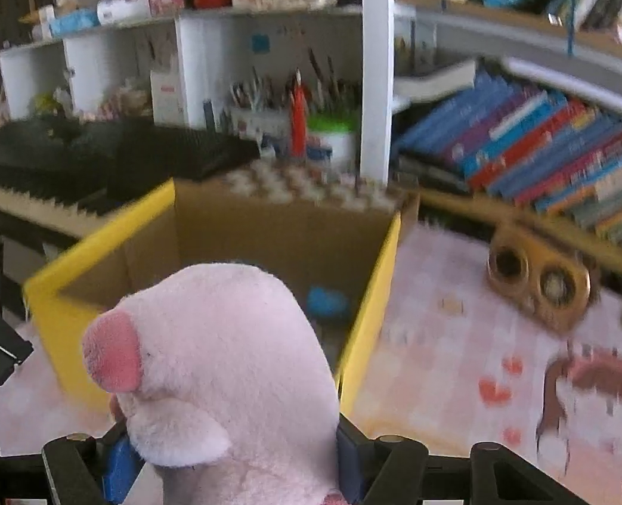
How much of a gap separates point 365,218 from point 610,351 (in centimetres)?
33.1

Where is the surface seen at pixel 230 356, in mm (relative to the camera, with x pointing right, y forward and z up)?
(-19, 103, -25)

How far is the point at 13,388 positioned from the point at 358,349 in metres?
0.312

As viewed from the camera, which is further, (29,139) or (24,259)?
(24,259)

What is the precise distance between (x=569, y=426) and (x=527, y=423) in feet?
0.152

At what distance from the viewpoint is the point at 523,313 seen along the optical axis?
0.474 meters

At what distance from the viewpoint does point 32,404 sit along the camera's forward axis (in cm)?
31.7

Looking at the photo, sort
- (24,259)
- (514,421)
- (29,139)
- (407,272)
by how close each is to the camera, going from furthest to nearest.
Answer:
1. (24,259)
2. (29,139)
3. (407,272)
4. (514,421)

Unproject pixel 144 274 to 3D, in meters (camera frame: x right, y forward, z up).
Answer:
(-0.166, 0.424, -0.020)

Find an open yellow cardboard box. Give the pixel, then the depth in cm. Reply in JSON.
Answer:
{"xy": [369, 304], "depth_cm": 28.6}

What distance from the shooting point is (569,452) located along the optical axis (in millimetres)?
308

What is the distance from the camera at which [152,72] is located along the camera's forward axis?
2.948 feet

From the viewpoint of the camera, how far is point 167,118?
91.9 centimetres

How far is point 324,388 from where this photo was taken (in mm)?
117

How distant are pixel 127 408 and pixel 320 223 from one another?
12.97 inches

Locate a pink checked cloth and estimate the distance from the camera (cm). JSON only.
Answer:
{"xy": [458, 328], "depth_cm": 44.6}

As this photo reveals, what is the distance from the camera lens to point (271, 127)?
86.6 centimetres

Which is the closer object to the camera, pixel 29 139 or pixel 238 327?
pixel 238 327

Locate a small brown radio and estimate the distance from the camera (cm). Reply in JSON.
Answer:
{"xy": [539, 280], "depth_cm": 44.5}

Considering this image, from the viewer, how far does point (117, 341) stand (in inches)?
3.71

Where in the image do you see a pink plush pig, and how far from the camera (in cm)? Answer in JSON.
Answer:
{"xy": [223, 375], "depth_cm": 10.0}
